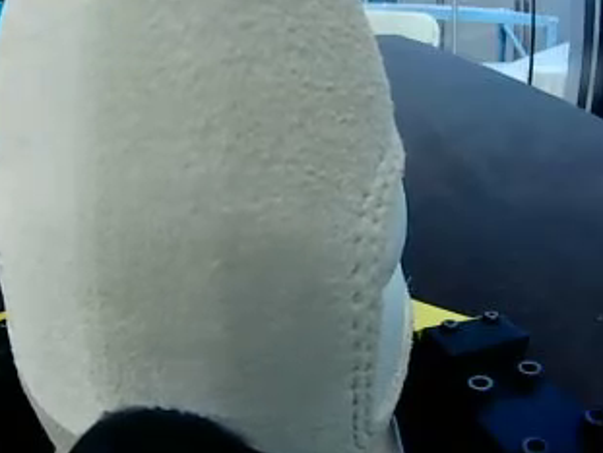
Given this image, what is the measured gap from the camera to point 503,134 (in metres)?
0.317

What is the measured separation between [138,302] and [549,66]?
83.39 inches

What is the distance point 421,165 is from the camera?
0.876 feet

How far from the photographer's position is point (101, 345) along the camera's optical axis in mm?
46

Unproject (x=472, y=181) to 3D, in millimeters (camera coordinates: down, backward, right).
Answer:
(-24, -246, 110)

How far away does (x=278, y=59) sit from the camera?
1.76 inches

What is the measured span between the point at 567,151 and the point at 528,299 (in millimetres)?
196

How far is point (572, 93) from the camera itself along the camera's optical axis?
1.521 m

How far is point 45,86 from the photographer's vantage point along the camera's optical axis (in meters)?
0.041

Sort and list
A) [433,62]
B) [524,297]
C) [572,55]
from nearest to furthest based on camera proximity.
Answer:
[524,297]
[433,62]
[572,55]

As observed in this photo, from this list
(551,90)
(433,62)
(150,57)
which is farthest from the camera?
(551,90)

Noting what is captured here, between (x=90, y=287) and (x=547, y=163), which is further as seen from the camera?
(x=547, y=163)

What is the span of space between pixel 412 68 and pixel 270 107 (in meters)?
0.576

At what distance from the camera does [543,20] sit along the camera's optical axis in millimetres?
1976

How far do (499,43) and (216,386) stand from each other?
10.848ft

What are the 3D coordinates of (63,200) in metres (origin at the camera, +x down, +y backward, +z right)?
(-0.002, -0.044, -0.029)

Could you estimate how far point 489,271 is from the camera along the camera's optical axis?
6.74 inches

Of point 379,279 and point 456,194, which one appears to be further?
point 456,194

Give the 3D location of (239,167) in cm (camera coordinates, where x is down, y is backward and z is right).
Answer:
(-0.7, -4.5, -0.7)

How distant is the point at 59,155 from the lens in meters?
0.043

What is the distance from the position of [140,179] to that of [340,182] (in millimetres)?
24

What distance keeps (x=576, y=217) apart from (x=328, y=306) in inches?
8.68

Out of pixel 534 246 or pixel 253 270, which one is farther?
pixel 534 246
